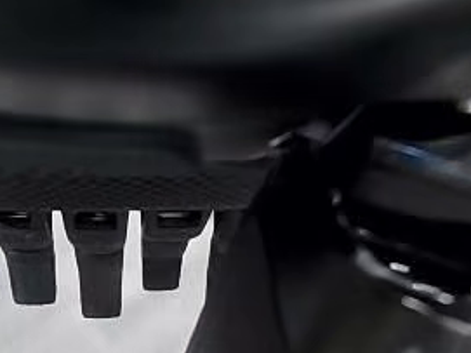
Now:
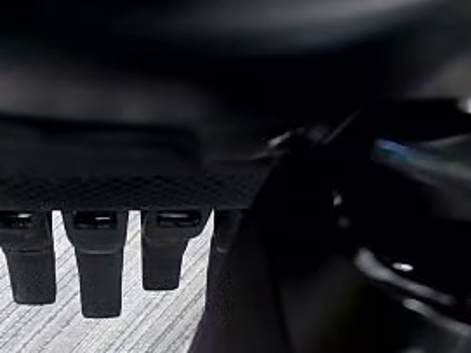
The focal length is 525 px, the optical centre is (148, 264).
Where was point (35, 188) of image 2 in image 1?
on the gripper
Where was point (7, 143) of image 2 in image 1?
on the gripper
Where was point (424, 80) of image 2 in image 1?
on the gripper
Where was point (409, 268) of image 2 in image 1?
on the gripper
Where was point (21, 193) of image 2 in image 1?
on the gripper
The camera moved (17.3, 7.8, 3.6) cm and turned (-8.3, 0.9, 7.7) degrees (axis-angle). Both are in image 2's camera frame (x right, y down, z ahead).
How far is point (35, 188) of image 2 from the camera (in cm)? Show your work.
Same point in image 1: it moves with the camera, so can't triangulate
Depth ~ 8.8 cm
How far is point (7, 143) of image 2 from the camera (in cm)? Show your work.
Same point in image 1: it moves with the camera, so can't triangulate
Depth ~ 6.4 cm
